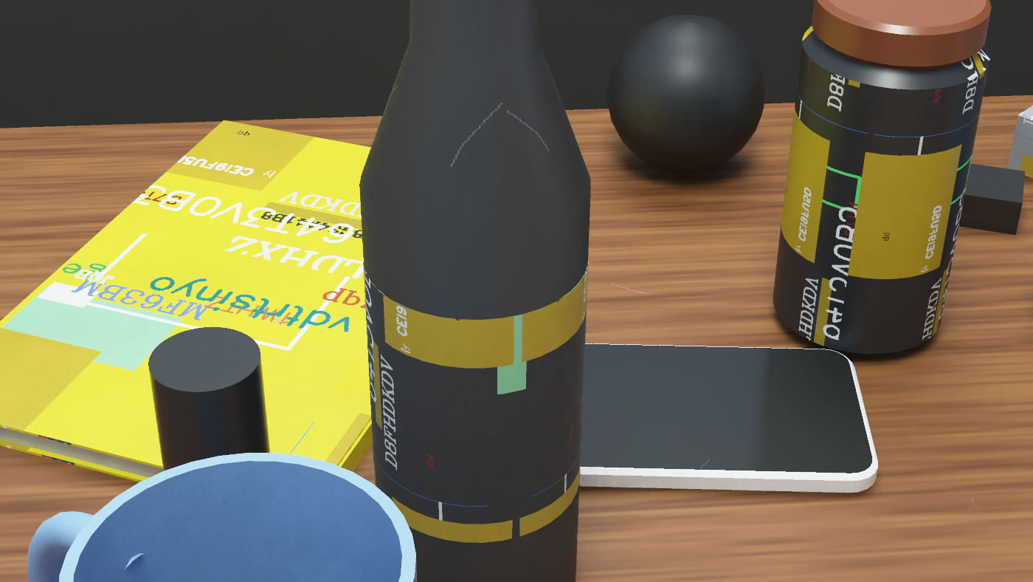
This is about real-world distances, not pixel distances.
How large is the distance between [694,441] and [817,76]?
129 millimetres

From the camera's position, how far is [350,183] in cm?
67.6

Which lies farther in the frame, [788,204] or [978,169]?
[978,169]

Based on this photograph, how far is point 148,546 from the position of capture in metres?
0.37

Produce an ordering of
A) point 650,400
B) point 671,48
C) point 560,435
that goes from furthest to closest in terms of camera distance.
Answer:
point 671,48
point 650,400
point 560,435

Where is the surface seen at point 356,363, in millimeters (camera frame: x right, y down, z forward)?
(-57, 25, 570)

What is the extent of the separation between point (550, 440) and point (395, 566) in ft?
0.28

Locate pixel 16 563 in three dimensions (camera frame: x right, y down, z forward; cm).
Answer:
(-15.4, 8.4, 49.8)

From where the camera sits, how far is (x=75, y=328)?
1.925 ft

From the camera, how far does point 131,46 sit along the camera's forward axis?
1033 mm

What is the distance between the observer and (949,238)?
1.869 feet

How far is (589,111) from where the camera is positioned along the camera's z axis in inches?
29.67

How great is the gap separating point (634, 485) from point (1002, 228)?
0.23 m

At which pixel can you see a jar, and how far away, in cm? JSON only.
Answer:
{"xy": [879, 170], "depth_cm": 54.2}

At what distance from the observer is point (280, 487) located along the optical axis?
37.9 cm

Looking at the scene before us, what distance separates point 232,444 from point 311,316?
0.14 metres

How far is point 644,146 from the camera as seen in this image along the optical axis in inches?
26.75
